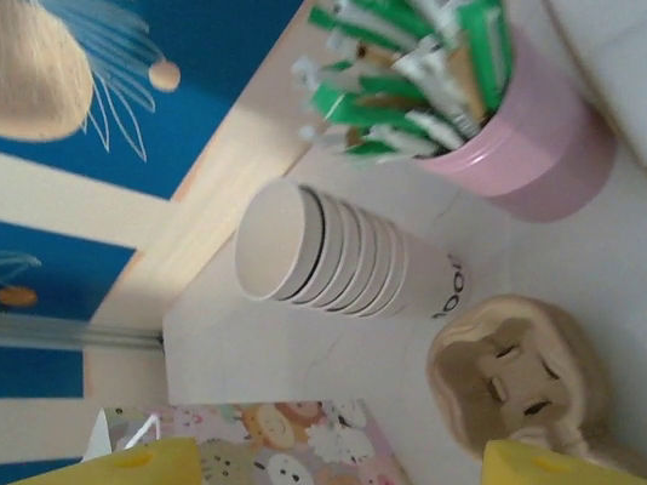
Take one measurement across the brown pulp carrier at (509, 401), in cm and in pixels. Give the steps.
Physical span ≈ 11.1 cm
Endpoints: (446, 423), (604, 370)
Span in pixels = sqrt((604 - 446)^2 + (423 - 370)^2) = 167 px
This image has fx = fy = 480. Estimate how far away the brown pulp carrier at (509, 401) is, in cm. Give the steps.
Depth = focal length * physical span / span in pixels = 480 * 11.1 / 167 = 31.9 cm
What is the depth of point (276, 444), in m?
0.41
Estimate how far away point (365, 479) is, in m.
0.43
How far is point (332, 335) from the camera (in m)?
0.58
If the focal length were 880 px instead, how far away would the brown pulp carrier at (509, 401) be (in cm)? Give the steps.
Depth = focal length * physical span / span in pixels = 880 * 11.1 / 167 = 58.5 cm
